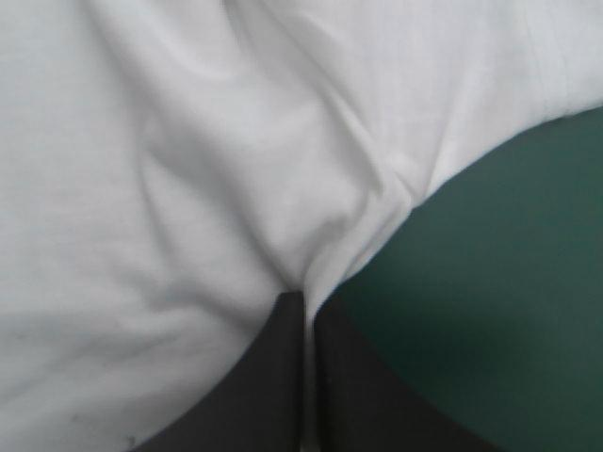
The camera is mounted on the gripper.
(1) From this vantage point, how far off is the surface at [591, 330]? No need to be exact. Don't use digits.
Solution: Thirteen centimetres.
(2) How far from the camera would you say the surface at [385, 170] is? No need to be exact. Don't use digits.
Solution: Thirteen centimetres.
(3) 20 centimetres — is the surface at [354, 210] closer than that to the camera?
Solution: Yes.
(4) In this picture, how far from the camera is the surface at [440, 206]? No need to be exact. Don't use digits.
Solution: Thirteen centimetres.
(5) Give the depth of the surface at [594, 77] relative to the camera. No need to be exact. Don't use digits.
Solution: Thirteen centimetres.
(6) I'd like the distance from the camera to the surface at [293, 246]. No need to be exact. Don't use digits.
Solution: Twelve centimetres.
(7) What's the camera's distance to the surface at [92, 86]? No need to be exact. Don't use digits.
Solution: Thirteen centimetres.
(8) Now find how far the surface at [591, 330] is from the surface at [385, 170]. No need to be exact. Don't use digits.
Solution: Seven centimetres.
